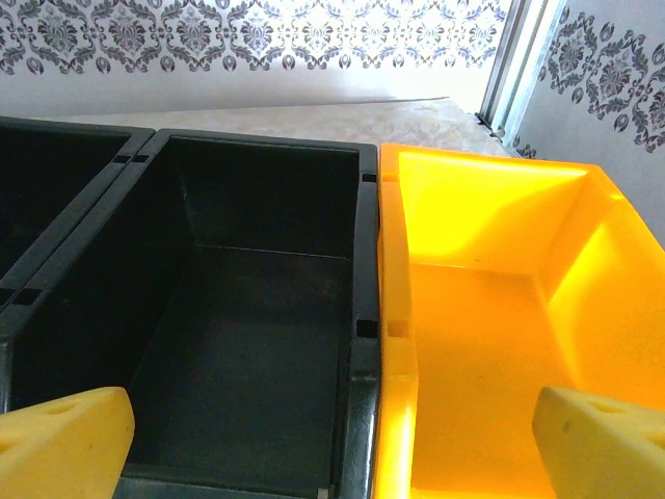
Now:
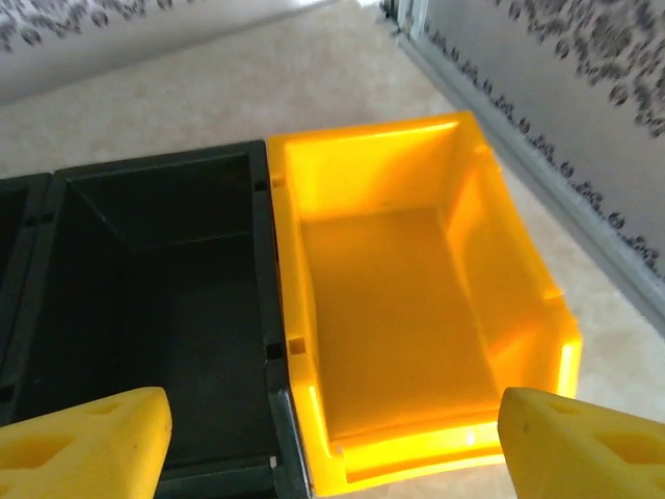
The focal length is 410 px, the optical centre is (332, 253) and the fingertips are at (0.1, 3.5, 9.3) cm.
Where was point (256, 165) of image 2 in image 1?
[366, 162]
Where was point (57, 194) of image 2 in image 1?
[156, 144]
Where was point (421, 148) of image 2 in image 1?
[538, 193]
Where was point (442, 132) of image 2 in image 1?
[565, 179]
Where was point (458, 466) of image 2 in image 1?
out of view
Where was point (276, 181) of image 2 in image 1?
[388, 177]
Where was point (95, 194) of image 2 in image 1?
[186, 166]
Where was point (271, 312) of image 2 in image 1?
[368, 284]
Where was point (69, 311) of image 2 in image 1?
[122, 255]
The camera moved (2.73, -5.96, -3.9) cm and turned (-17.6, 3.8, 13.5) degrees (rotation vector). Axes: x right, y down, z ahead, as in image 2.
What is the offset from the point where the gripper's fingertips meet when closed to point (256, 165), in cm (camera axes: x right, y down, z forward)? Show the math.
Same point in image 1: (366, 162)
Lens distortion: small
Without the rotation = (366, 162) rotated by (17.6, -3.8, -13.5) degrees = (300, 14)
Parallax in y = 14 - 165 = -151 px
Pixels from centre = 14 - 253 = -239 px
Depth = (focal length * move down - pixels from centre * move ahead) / parallax = (410 * (-5.96) - (-239) * (-3.9)) / (-151) = (-2443.6 - 932.1) / (-151) = -3375.7 / (-151) = 22.4 cm
Right of the camera = (x - centre x) * depth / focal length = (256 - 332) * 22.4 / 410 = -4.2 cm
Down from the camera = (y - centre y) * depth / focal length = (165 - 253) * 22.4 / 410 = -4.8 cm
From the fingertips = (right, down, depth) - fingertips = (-4.2, -4.8, 22.4) - (0.1, 3.5, 9.3) = (-4.3, -8.3, 13.1) cm
Would closing now pinch that exact spot? no
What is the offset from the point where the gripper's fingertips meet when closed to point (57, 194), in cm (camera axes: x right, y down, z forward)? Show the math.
Same point in image 1: (156, 144)
Lens distortion: small
Without the rotation = (156, 144) rotated by (17.6, -3.8, -13.5) degrees = (57, 45)
Parallax in y = 45 - 194 = -149 px
Pixels from centre = 45 - 253 = -208 px
Depth = (focal length * move down - pixels from centre * move ahead) / parallax = (410 * (-5.96) - (-208) * (-3.9)) / (-149) = (-2443.6 - 811.2) / (-149) = -3254.8 / (-149) = 21.8 cm
Right of the camera ~ -14.8 cm
Down from the camera ~ -3.2 cm
From the fingertips = (right, down, depth) - fingertips = (-14.8, -3.2, 21.8) - (0.1, 3.5, 9.3) = (-14.9, -6.7, 12.5) cm
Would closing now pinch that exact spot? no
